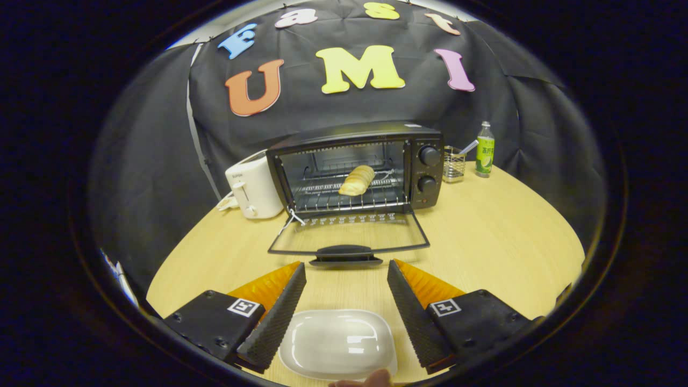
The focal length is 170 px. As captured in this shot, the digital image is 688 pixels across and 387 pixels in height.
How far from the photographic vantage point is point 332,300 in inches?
7.62

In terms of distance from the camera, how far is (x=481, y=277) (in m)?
0.169

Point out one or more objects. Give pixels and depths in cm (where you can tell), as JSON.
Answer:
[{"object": "green bottle", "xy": [485, 150], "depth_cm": 39.5}, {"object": "wire cup holder", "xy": [453, 164]}, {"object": "white toaster", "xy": [252, 188], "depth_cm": 34.7}, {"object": "empty white plate", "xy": [337, 343]}, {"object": "black toaster oven", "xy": [357, 167]}]

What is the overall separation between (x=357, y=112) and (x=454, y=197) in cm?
50.2

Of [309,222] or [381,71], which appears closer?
[309,222]

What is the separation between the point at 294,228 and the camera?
362 millimetres

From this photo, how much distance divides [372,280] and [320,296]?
0.080 meters

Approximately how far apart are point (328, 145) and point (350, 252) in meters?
0.201

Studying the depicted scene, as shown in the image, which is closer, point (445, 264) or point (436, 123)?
point (445, 264)

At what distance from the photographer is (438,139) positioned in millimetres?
263

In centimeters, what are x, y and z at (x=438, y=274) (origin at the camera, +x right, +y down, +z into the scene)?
(13.2, 13.3, 20.3)

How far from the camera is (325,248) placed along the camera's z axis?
23.3cm

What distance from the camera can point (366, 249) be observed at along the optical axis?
225 mm

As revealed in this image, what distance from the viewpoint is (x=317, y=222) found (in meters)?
0.377

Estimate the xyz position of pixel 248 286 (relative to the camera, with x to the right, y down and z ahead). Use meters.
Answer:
(-0.068, 0.070, 0.087)

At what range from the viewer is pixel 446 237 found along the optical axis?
0.273 metres

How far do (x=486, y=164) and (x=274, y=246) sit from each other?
24.92 inches

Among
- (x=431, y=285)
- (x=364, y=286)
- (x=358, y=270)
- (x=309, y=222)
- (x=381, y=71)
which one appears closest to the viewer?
(x=431, y=285)
